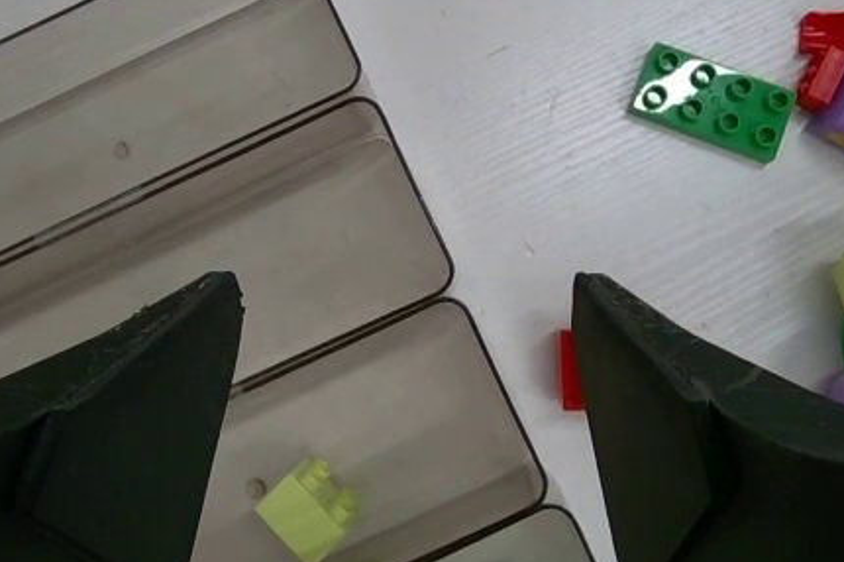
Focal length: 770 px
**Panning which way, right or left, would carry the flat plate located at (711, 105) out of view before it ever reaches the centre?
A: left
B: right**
A

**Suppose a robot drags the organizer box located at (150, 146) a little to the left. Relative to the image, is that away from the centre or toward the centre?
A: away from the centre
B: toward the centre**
A

